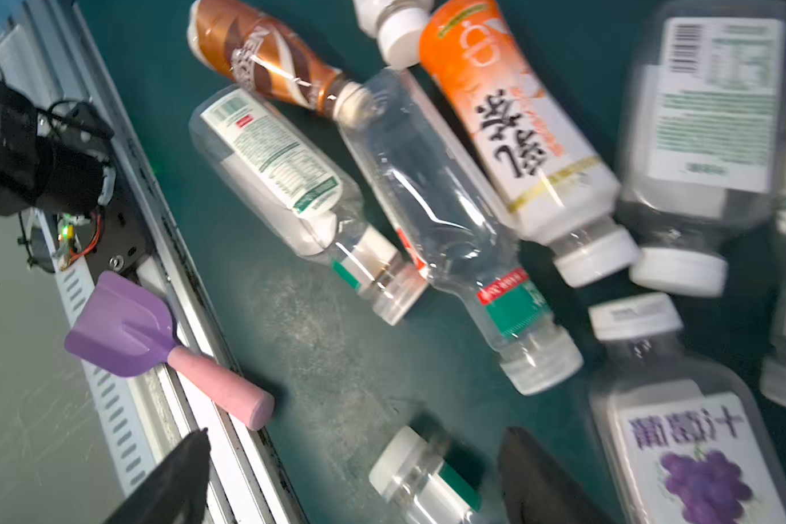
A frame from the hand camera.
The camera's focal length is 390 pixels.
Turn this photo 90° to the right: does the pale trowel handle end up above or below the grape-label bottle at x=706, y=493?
above
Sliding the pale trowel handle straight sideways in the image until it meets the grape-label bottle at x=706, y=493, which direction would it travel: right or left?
right
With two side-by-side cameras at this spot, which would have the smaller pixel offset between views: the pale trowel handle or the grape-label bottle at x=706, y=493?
the pale trowel handle
